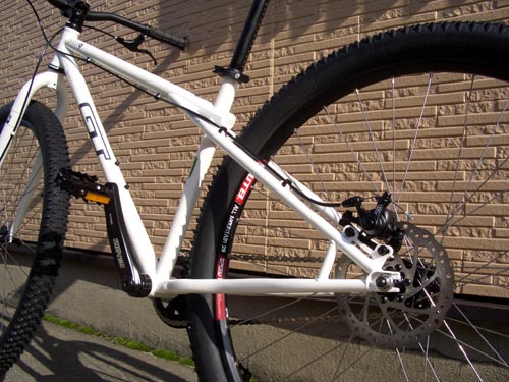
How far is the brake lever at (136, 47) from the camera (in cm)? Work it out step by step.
Edges: (114, 38), (157, 63)
Physical size ~ 14.1 cm
Apparent size = sqrt((157 - 114)**2 + (63 - 38)**2) = 50 px
Focal length ~ 510 px
Distance from the camera = focal length * physical size / apparent size = 510 * 14.1 / 50 = 143.8 cm
